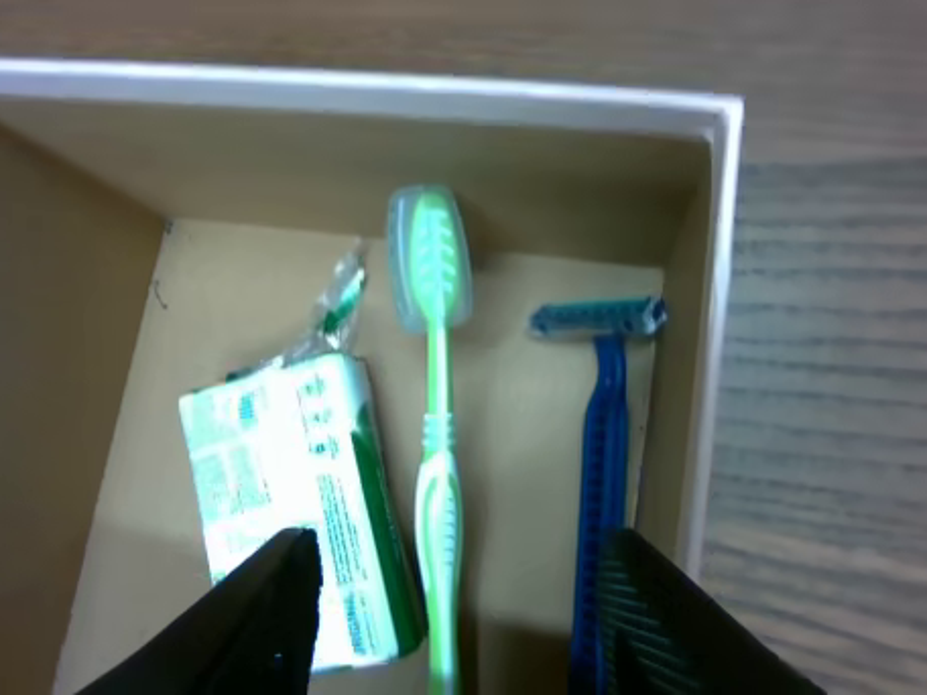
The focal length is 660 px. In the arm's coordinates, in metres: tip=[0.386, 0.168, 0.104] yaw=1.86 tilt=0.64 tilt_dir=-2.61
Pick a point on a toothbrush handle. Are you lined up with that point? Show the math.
Toothbrush handle: pixel (438, 474)
Going straight down, the gripper lands at: (515, 506)
Error right in the image ≈ -0.016 m
Error up in the image ≈ 0.011 m
Image right, in the arm's axes = (cos(yaw), sin(yaw)) = (cos(1.86), sin(1.86)) = (-0.285, 0.958)
Image up, in the arm's axes = (-sin(yaw), cos(yaw)) = (-0.958, -0.285)
Move = error right · image right + error up · image up = -0.016 · (-0.285, 0.958) + 0.011 · (-0.958, -0.285) = (-0.006, -0.018) m
Target = tip + move = (0.386, 0.168) + (-0.006, -0.018) = (0.380, 0.150) m
Distance to move = √((-0.006)² + (-0.018)²) = 0.019 m
Lined up (within 0.02 m)? 0.019 < 0.02, so yes
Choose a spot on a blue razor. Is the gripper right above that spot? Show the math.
Blue razor: pixel (604, 322)
Going straight down, the gripper lands at: (515, 506)
Error right in the image ≈ 0.029 m
Error up in the image ≈ 0.054 m
Image right, in the arm's axes = (cos(yaw), sin(yaw)) = (cos(1.86), sin(1.86)) = (-0.285, 0.958)
Image up, in the arm's axes = (-sin(yaw), cos(yaw)) = (-0.958, -0.285)
Move = error right · image right + error up · image up = 0.029 · (-0.285, 0.958) + 0.054 · (-0.958, -0.285) = (-0.060, 0.012) m
Target = tip + move = (0.386, 0.168) + (-0.060, 0.012) = (0.326, 0.180) m
Distance to move = √((-0.060)² + 0.012²) = 0.061 m
Lined up (within 0.02 m)? 0.061 ≥ 0.02, so no
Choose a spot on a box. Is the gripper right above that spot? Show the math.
Box: pixel (108, 210)
Going straight down, the gripper lands at: (515, 506)
Error right in the image ≈ -0.129 m
Error up in the image ≈ 0.094 m
Image right, in the arm's axes = (cos(yaw), sin(yaw)) = (cos(1.86), sin(1.86)) = (-0.285, 0.958)
Image up, in the arm's axes = (-sin(yaw), cos(yaw)) = (-0.958, -0.285)
Move = error right · image right + error up · image up = -0.129 · (-0.285, 0.958) + 0.094 · (-0.958, -0.285) = (-0.053, -0.150) m
Target = tip + move = (0.386, 0.168) + (-0.053, -0.150) = (0.333, 0.018) m
Distance to move = √((-0.053)² + (-0.150)²) = 0.159 m
Lined up (within 0.02 m)? 0.159 ≥ 0.02, so no
